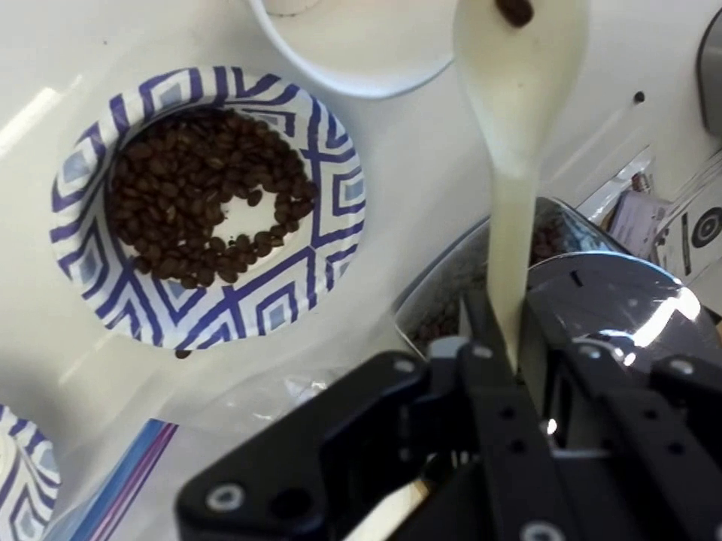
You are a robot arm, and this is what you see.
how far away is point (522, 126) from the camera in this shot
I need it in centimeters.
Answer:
The camera is 14.4 cm from point (522, 126).
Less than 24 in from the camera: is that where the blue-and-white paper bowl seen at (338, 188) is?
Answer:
Yep.
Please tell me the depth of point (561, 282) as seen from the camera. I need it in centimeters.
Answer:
It's roughly 28.0 cm from the lens.
